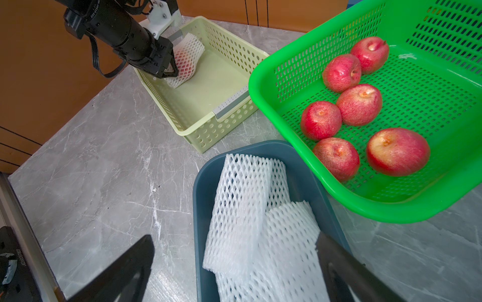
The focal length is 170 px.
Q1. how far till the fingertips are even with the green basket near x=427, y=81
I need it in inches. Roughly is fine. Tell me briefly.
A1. 10 in from the fingertips.

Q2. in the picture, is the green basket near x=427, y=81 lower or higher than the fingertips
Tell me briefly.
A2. The green basket near x=427, y=81 is higher in the picture.

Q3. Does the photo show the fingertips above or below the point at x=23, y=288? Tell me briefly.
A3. The fingertips appear above the point at x=23, y=288 in the photo.

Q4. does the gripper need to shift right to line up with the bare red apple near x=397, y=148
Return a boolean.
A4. True

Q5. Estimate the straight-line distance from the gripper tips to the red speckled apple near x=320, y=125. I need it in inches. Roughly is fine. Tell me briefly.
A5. 9 in in a straight line.

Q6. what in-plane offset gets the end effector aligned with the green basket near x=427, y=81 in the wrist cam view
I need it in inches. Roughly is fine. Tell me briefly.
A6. You'd go 14 in to the right and 2 in up.

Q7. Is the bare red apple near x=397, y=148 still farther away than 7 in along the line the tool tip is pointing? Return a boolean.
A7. False

